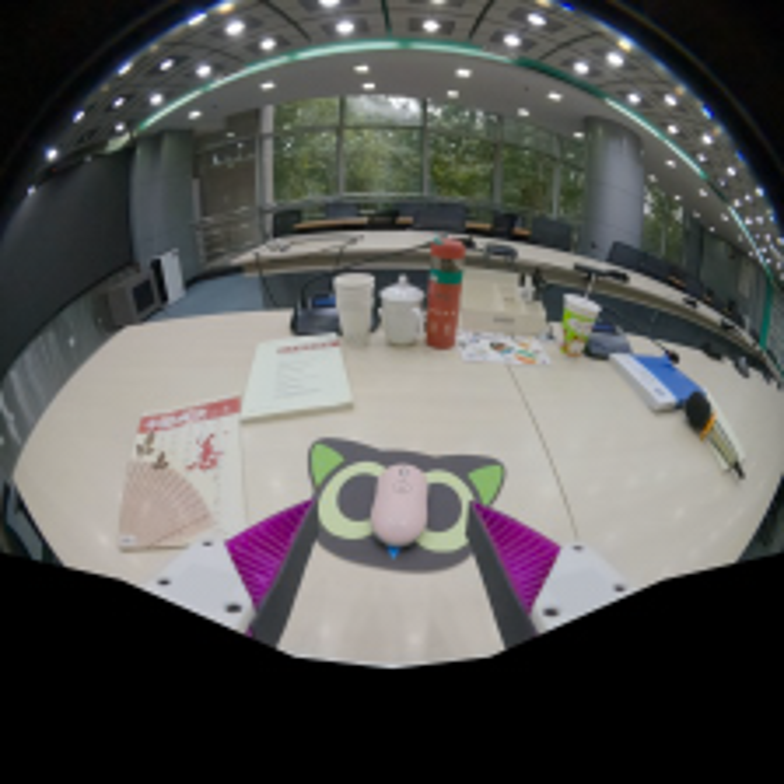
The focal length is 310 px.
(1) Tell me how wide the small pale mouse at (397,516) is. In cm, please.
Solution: About 5.0 centimeters
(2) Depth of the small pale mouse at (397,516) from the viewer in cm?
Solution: About 28.3 centimeters
